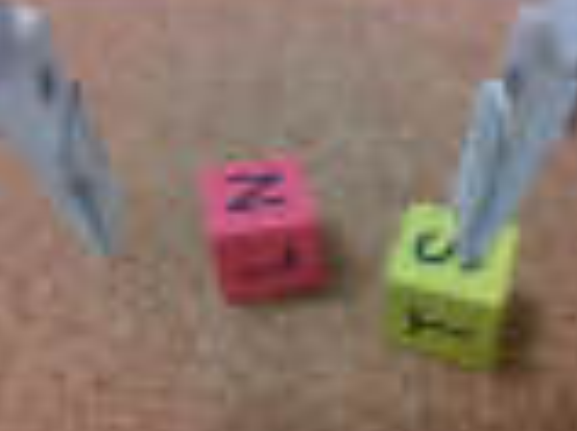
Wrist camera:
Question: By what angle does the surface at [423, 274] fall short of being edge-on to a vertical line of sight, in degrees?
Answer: 88°.

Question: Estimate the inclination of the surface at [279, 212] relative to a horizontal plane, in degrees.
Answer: 3°.

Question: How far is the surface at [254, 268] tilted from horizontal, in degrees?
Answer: 89°.

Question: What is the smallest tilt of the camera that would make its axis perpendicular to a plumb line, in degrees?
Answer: 48°.

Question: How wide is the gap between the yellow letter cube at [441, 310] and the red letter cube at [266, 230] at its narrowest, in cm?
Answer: 2.4 cm.

